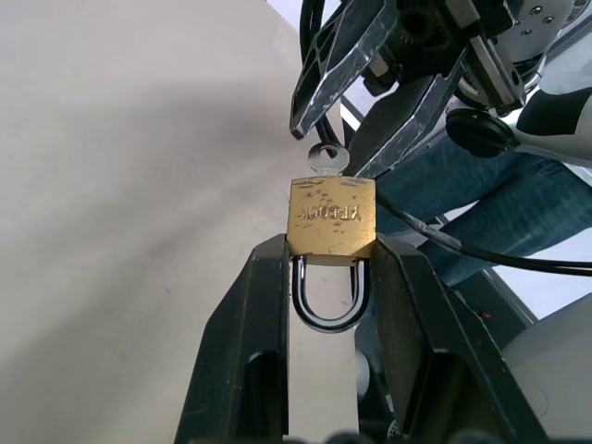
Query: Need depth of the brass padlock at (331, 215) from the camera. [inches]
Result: 3.8 inches
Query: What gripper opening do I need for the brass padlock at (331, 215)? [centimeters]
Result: 2.2 centimeters
